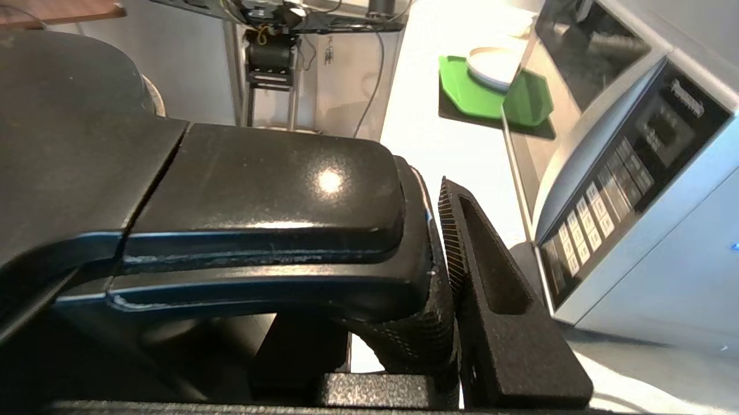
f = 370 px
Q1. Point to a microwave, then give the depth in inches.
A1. x=635, y=161, 12.4 in

